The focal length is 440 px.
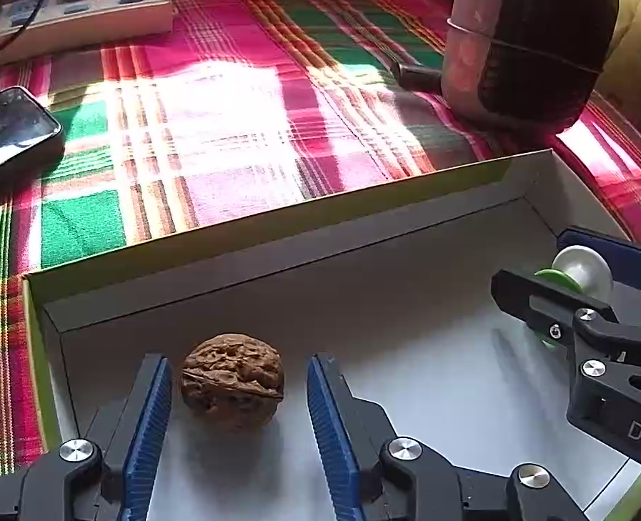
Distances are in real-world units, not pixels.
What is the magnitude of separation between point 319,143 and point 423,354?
0.119 m

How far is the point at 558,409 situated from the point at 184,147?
204 millimetres

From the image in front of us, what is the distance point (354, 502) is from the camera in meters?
0.073

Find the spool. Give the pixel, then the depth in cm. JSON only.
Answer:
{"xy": [575, 272], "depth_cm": 15.9}

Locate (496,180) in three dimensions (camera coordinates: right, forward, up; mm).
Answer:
(83, 193, 36)

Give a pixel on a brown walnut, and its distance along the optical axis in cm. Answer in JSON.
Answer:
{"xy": [233, 381], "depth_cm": 11.2}

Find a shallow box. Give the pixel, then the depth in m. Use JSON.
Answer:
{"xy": [279, 237], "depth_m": 0.148}

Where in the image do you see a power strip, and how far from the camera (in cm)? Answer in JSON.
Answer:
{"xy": [22, 32], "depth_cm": 22.1}

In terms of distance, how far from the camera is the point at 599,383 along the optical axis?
98 mm

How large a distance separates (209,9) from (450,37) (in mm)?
201

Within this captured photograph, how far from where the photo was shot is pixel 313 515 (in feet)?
0.379

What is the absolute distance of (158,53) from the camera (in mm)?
254

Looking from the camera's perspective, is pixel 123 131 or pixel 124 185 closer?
pixel 124 185

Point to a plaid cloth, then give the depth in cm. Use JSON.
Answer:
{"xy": [237, 111], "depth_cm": 22.4}

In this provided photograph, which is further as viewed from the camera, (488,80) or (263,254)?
(488,80)

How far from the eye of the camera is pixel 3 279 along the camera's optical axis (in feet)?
0.451

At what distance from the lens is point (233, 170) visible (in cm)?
19.5

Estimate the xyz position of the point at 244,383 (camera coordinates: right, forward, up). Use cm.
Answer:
(-2.0, 11.4, -3.3)

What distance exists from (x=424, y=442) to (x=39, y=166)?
0.662 feet

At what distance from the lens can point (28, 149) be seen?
0.550 ft

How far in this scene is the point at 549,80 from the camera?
9.19 inches

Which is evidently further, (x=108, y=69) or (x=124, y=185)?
(x=108, y=69)
